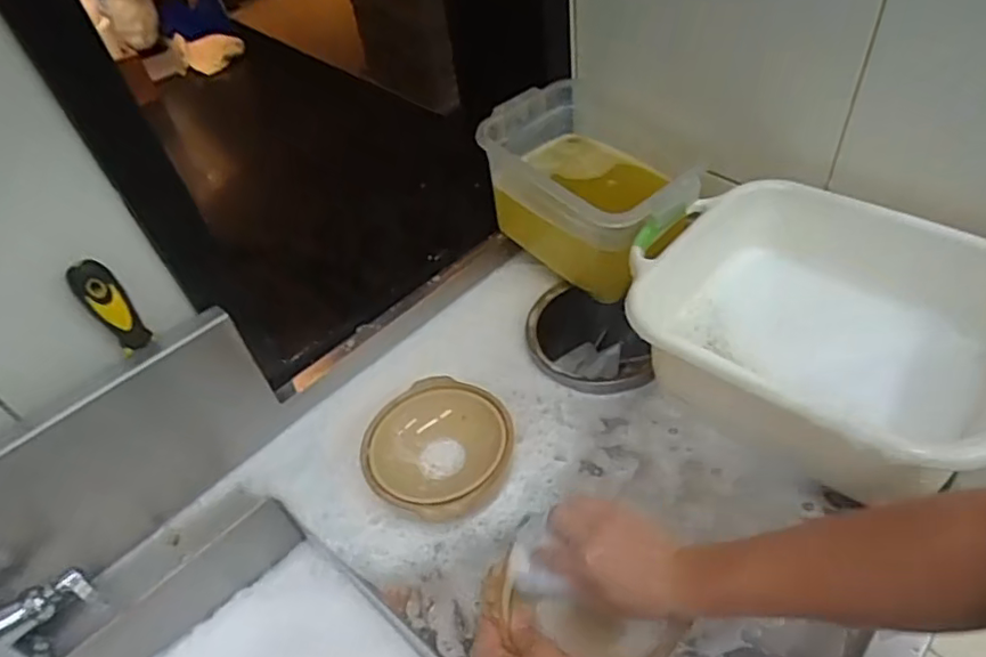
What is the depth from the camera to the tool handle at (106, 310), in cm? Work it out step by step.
Opposite edges: (76, 263), (146, 347)
Real size parallel to the image plane ≈ 10.2 cm
Size in the image = sqrt((146 - 76)^2 + (347 - 263)^2) = 109 px
Focal length ≈ 660 px
Depth = focal length * real size / size in the image = 660 * 10.2 / 109 = 61.8 cm
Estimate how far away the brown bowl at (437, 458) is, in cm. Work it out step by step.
Opposite edges: (360, 449), (513, 448)
Real size parallel to the image plane ≈ 17.4 cm
Size in the image = sqrt((513 - 360)^2 + (449 - 448)^2) = 153 px
Depth = focal length * real size / size in the image = 660 * 17.4 / 153 = 75.1 cm
